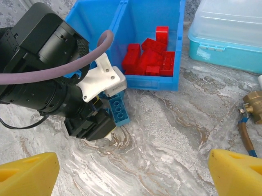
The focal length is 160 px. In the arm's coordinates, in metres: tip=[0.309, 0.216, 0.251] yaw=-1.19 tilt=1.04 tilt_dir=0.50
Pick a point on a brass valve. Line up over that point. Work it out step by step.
Brass valve: pixel (253, 107)
Where the gripper would land: (159, 187)
Gap right in the picture ≈ 0.191 m
Gap up in the picture ≈ 0.126 m
Picture right, in the arm's axes = (cos(yaw), sin(yaw)) = (cos(-1.19), sin(-1.19)) = (0.372, -0.928)
Picture up, in the arm's axes = (-sin(yaw), cos(yaw)) = (0.928, 0.372)
Move = gap right * picture right + gap up * picture up = 0.191 * (0.372, -0.928) + 0.126 * (0.928, 0.372) = (0.188, -0.130) m
Target = tip + move = (0.309, 0.216) + (0.188, -0.130) = (0.497, 0.086) m
Length of the move = sqrt(0.188^2 + (-0.130)^2) = 0.229 m
Lined up already (within 0.02 m)? 0.229 >= 0.02, so no
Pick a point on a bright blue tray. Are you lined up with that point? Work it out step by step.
Bright blue tray: pixel (179, 39)
Where the gripper would land: (159, 187)
Gap right in the picture ≈ 0.072 m
Gap up in the picture ≈ 0.244 m
Picture right, in the arm's axes = (cos(yaw), sin(yaw)) = (cos(-1.19), sin(-1.19)) = (0.372, -0.928)
Picture up, in the arm's axes = (-sin(yaw), cos(yaw)) = (0.928, 0.372)
Move = gap right * picture right + gap up * picture up = 0.072 * (0.372, -0.928) + 0.244 * (0.928, 0.372) = (0.253, 0.024) m
Target = tip + move = (0.309, 0.216) + (0.253, 0.024) = (0.562, 0.240) m
Length of the move = sqrt(0.253^2 + 0.024^2) = 0.254 m
Lined up (within 0.02 m)? 0.254 >= 0.02, so no
